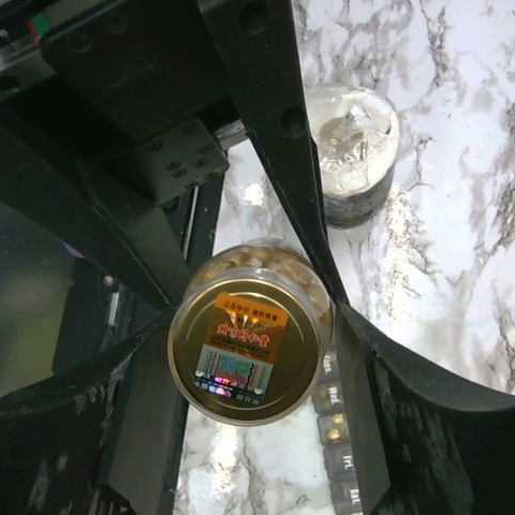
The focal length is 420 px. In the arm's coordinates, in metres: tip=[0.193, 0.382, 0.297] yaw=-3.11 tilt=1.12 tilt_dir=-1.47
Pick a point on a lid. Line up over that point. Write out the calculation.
Lid: pixel (244, 337)
Spot straight below the gripper: (259, 315)
Error right in the picture ≈ 0.004 m
Error up in the picture ≈ -0.010 m
Picture right, in the arm's axes = (cos(yaw), sin(yaw)) = (cos(-3.11), sin(-3.11)) = (-1.000, -0.032)
Picture up, in the arm's axes = (-sin(yaw), cos(yaw)) = (0.032, -1.000)
Move = error right × picture right + error up × picture up = 0.004 × (-1.000, -0.032) + (-0.010) × (0.032, -1.000) = (-0.004, 0.010) m
New position = tip + move = (0.193, 0.382) + (-0.004, 0.010) = (0.189, 0.392) m
Distance to move = √((-0.004)² + 0.010²) = 0.011 m
Lined up before moving (within 0.02 m)? 0.011 < 0.02, so yes
